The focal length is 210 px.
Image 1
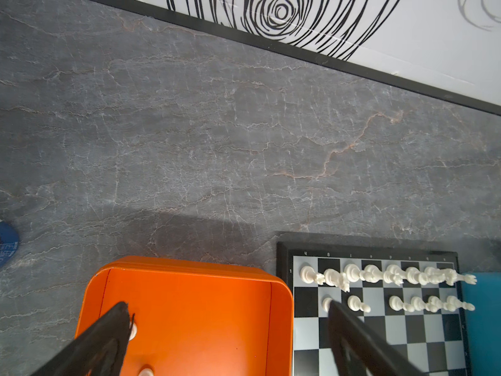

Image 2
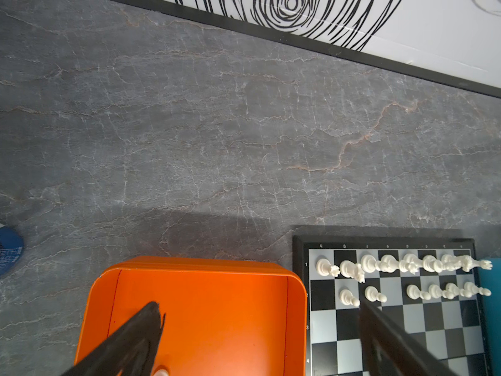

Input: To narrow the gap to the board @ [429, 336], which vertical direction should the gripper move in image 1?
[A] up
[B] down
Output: [B] down
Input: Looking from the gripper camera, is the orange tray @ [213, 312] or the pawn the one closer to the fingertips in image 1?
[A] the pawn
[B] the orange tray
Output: [B] the orange tray
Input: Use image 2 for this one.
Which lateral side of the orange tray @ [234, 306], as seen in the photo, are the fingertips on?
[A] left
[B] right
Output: [B] right
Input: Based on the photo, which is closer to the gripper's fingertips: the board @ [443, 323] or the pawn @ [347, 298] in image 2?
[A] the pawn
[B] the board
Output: [A] the pawn
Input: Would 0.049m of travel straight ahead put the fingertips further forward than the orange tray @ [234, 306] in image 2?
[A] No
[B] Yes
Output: [A] No
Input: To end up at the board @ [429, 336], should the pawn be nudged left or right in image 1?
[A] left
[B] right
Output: [B] right
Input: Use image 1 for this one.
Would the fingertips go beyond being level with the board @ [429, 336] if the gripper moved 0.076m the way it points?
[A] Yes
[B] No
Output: [B] No
